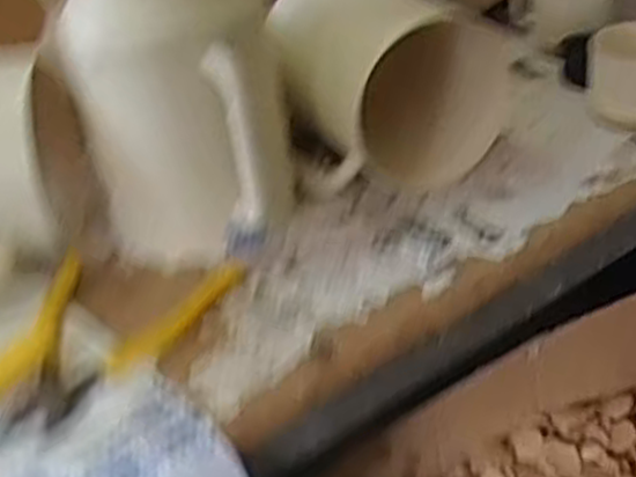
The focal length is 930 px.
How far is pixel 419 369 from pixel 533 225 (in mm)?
138

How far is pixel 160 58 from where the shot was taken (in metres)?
0.580

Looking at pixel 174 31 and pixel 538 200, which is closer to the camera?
pixel 174 31

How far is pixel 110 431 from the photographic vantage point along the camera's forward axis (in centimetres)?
51.3

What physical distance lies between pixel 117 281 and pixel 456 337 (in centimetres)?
23.6

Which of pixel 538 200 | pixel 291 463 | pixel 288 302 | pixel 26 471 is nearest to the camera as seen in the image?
pixel 26 471

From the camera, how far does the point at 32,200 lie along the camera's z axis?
617 mm

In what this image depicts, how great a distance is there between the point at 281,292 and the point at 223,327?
48mm

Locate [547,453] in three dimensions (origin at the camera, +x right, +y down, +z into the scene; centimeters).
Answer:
(19.6, 18.4, 77.7)

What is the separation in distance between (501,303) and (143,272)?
247mm

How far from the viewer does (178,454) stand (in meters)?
0.501

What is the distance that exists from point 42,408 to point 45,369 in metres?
0.027

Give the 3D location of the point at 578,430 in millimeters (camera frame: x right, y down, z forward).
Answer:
(228, 168, 793)

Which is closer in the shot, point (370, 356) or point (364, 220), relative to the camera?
point (370, 356)

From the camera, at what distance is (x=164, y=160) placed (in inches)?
24.62

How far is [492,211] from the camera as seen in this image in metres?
0.667

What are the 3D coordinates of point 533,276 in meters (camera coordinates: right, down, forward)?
(0.148, 0.026, 0.626)

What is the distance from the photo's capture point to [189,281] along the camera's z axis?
650 mm

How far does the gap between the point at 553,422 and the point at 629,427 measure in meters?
0.067

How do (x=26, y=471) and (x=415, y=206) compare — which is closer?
(x=26, y=471)

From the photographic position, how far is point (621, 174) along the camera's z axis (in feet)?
2.273

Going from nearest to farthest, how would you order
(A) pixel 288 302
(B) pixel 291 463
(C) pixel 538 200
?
(B) pixel 291 463 < (A) pixel 288 302 < (C) pixel 538 200

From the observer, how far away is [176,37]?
571 millimetres
